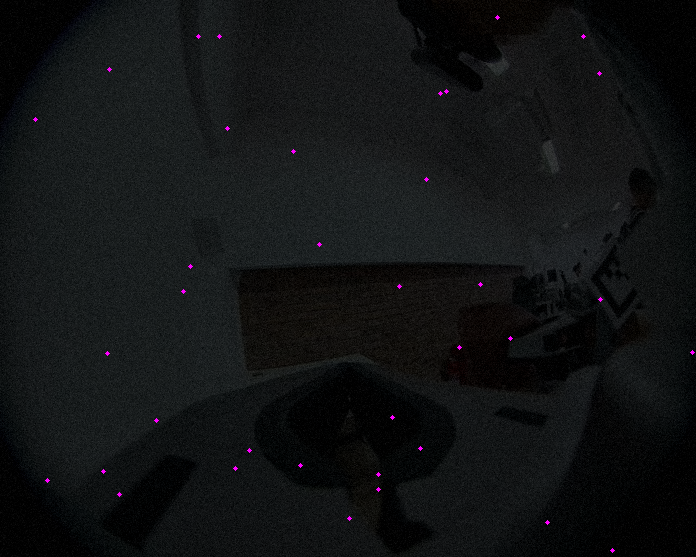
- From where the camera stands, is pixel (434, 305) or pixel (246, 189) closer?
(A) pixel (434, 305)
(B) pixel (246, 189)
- (B) pixel (246, 189)
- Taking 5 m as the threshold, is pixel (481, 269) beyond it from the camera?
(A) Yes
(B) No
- (B) No
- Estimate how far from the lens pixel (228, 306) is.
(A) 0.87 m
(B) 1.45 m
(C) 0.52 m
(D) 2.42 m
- (A) 0.87 m
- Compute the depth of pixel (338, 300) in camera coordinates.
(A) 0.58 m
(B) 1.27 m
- (B) 1.27 m
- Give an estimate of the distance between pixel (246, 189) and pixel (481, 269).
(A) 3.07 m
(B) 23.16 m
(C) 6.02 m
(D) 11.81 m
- (A) 3.07 m
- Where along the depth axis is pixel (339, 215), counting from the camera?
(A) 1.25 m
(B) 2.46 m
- (A) 1.25 m
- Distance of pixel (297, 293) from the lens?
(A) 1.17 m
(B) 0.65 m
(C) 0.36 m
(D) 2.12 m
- (A) 1.17 m
